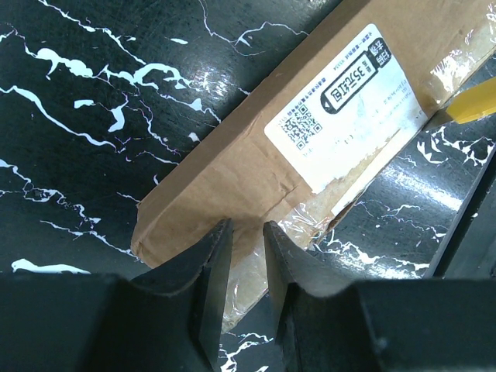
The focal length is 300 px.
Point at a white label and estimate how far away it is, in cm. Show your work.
Pixel: (360, 101)
Edge pixels: (290, 163), (401, 70)
Span in the image = √((401 - 290)² + (163 - 70)²) = 145 px
Physical span ≈ 7.5 cm
Distance = focal length · physical span / span in the image = 300 · 7.5 / 145 = 15.5 cm
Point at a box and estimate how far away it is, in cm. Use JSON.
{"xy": [293, 155], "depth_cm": 14.7}
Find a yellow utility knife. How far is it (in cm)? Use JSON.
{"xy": [474, 104], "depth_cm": 13.9}
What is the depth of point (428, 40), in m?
0.154
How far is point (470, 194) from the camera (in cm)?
29.0
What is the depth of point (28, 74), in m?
0.168
